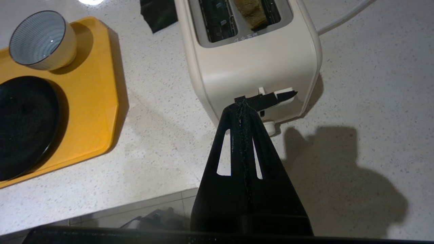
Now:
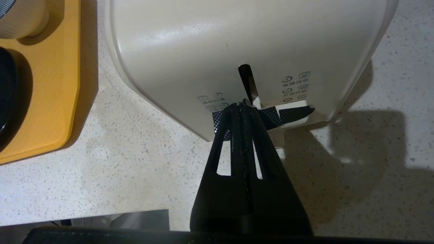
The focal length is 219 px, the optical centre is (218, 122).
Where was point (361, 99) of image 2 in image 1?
[319, 101]
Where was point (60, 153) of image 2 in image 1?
[102, 157]
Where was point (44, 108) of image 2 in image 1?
[82, 124]
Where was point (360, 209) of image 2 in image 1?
[325, 169]
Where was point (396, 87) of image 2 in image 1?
[338, 92]
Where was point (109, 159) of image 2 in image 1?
[145, 158]
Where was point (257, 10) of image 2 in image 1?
[269, 65]
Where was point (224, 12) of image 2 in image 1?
[256, 65]
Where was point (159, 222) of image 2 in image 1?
[192, 197]
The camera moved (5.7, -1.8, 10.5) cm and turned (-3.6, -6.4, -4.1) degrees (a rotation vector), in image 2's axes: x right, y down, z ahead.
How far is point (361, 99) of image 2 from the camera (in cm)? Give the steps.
Same point in image 1: (319, 101)
Lens distortion: small
Without the rotation = (319, 101) rotated by (3.6, 6.4, 4.1) degrees = (353, 94)
Parallax in x = 353 - 361 = -8 px, too small to triangulate
Depth by eye ≈ 21.8 cm
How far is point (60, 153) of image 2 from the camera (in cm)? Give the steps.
Same point in image 1: (102, 157)
Lens distortion: small
Without the rotation = (102, 157) rotated by (3.6, 6.4, 4.1) degrees = (131, 135)
Parallax in x = 131 - 60 = 71 px
Pixels from centre = 131 - 218 = -87 px
Depth = (focal length × move right - pixels from centre × move ahead) / parallax = (219 × 5.7 - (-87) × 10.5) / 71 = (1248.3 - (-913.5)) / 71 = 2161.8 / 71 = 30.4 cm
